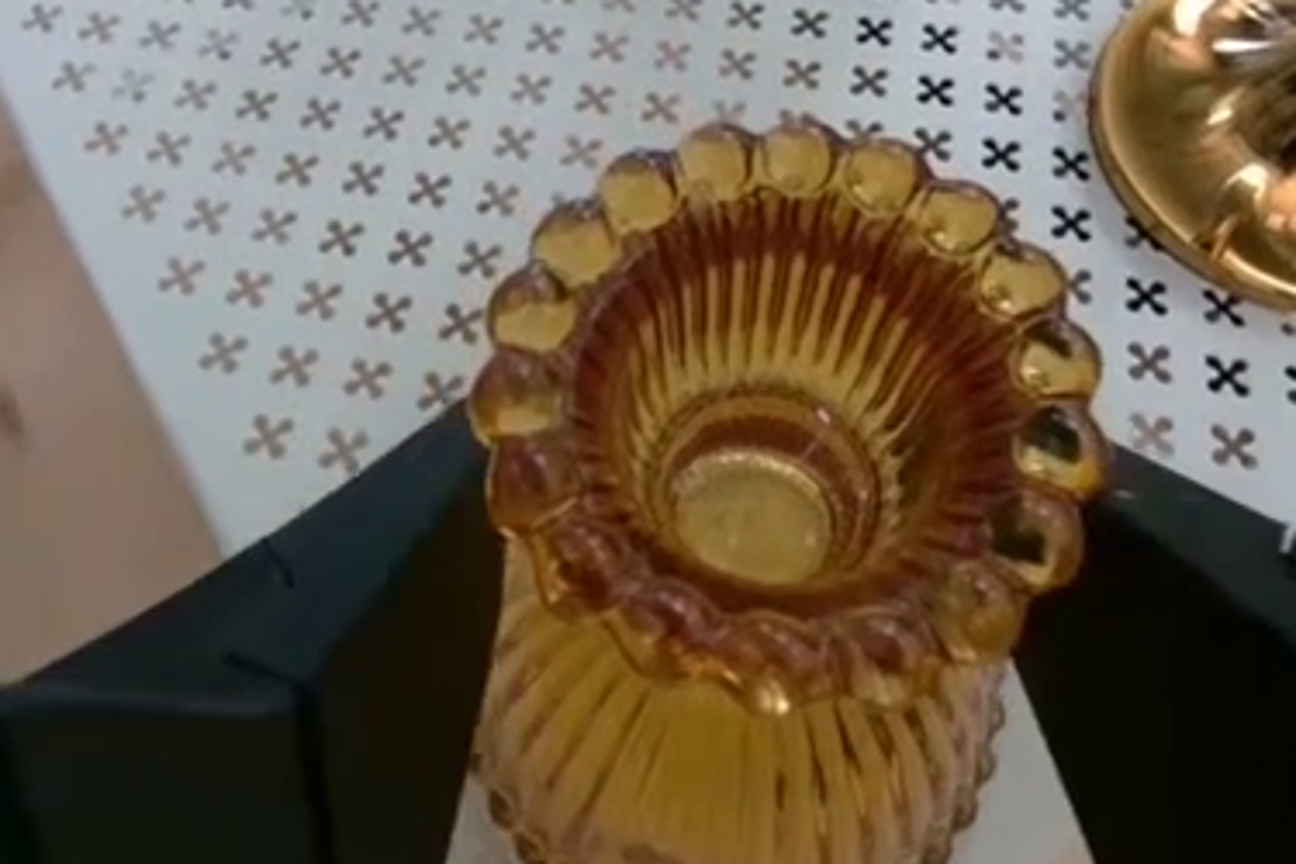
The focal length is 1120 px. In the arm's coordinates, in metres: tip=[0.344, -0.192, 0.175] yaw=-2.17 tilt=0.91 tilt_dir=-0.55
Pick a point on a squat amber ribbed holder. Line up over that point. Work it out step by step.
Squat amber ribbed holder: pixel (768, 478)
Spot straight below the gripper: (766, 458)
Gap right in the picture ≈ 0.000 m
Gap up in the picture ≈ -0.004 m
Picture right, in the arm's axes = (cos(yaw), sin(yaw)) = (cos(-2.17), sin(-2.17)) = (-0.564, -0.826)
Picture up, in the arm's axes = (-sin(yaw), cos(yaw)) = (0.826, -0.564)
Move = gap right · picture right + gap up · picture up = 0.000 · (-0.564, -0.826) + (-0.004) · (0.826, -0.564) = (-0.003, 0.002) m
New position = tip + move = (0.344, -0.192) + (-0.003, 0.002) = (0.341, -0.190) m
Distance to move = √((-0.003)² + 0.002²) = 0.004 m
Lined up already (within 0.02 m)? 0.004 < 0.02, so yes
